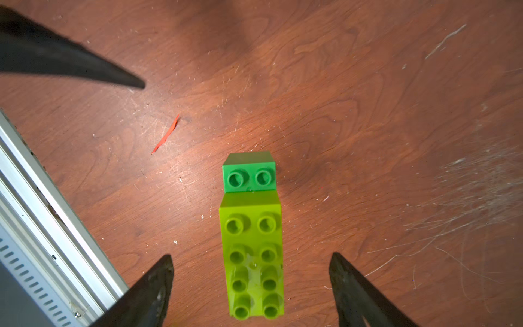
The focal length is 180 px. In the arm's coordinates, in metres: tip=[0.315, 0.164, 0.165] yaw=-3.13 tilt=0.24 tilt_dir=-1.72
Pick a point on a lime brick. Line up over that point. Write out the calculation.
Lime brick: pixel (251, 263)
Spot straight below the gripper: (253, 258)
Gap right in the image ~ -0.001 m
Gap up in the image ~ -0.004 m
Image right, in the arm's axes = (cos(yaw), sin(yaw)) = (cos(-3.13), sin(-3.13)) = (-1.000, -0.012)
Image up, in the arm's axes = (-sin(yaw), cos(yaw)) = (0.012, -1.000)
Move = gap right * image right + gap up * image up = -0.001 * (-1.000, -0.012) + (-0.004) * (0.012, -1.000) = (0.001, 0.004) m
Goal = tip + move = (0.315, 0.164) + (0.001, 0.004) = (0.316, 0.168) m
Length of the move = sqrt(0.001**2 + 0.004**2) = 0.004 m
Lined up already (within 0.02 m)? 0.004 < 0.02, so yes
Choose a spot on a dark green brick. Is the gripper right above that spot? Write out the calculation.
Dark green brick: pixel (249, 176)
Spot straight below the gripper: (253, 258)
Gap right in the image ~ -0.002 m
Gap up in the image ~ 0.037 m
Image right, in the arm's axes = (cos(yaw), sin(yaw)) = (cos(-3.13), sin(-3.13)) = (-1.000, -0.012)
Image up, in the arm's axes = (-sin(yaw), cos(yaw)) = (0.012, -1.000)
Move = gap right * image right + gap up * image up = -0.002 * (-1.000, -0.012) + 0.037 * (0.012, -1.000) = (0.002, -0.037) m
Goal = tip + move = (0.315, 0.164) + (0.002, -0.037) = (0.317, 0.127) m
Length of the move = sqrt(0.002**2 + (-0.037)**2) = 0.037 m
Lined up (within 0.02 m)? 0.037 >= 0.02, so no
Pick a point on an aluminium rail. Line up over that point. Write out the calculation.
Aluminium rail: pixel (42, 212)
Spot straight below the gripper: (253, 258)
Gap right in the image ~ -0.294 m
Gap up in the image ~ -0.057 m, after correcting for the viewing angle (in raw pixels, the point is above the landing spot)
Image right, in the arm's axes = (cos(yaw), sin(yaw)) = (cos(-3.13), sin(-3.13)) = (-1.000, -0.012)
Image up, in the arm's axes = (-sin(yaw), cos(yaw)) = (0.012, -1.000)
Move = gap right * image right + gap up * image up = -0.294 * (-1.000, -0.012) + (-0.057) * (0.012, -1.000) = (0.293, 0.061) m
Goal = tip + move = (0.315, 0.164) + (0.293, 0.061) = (0.608, 0.225) m
Length of the move = sqrt(0.293**2 + 0.061**2) = 0.299 m
Lined up already (within 0.02 m)? 0.299 >= 0.02, so no
